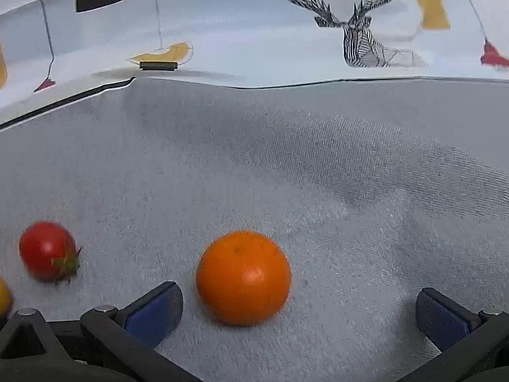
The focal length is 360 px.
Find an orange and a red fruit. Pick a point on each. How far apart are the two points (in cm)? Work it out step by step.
Orange: at (243, 271), depth ~ 12.6 cm
Red fruit: at (49, 253), depth ~ 13.6 cm
Difference across the image ~ 9.7 cm
Depth difference = 13.6 - 12.6 = 1.0 cm
Total distance = sqrt(difference across the image**2 + depth difference**2) = sqrt(9.7**2 + 1.0**2) = 9.8 cm
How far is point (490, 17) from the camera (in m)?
0.472
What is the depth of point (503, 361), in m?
0.076
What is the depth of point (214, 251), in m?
0.133
